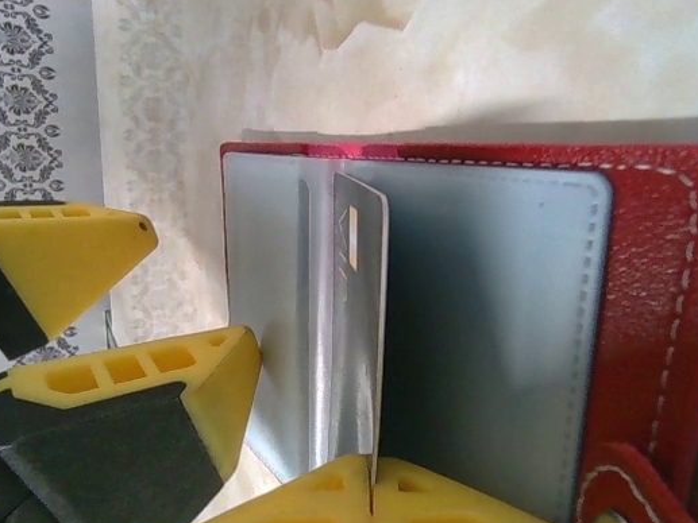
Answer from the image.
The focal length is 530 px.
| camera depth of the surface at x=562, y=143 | 0.074 m. |
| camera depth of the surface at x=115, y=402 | 0.117 m. |
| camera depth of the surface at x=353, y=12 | 0.119 m. |
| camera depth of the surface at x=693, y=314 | 0.055 m. |
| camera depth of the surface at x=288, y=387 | 0.154 m. |
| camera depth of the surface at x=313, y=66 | 0.138 m. |
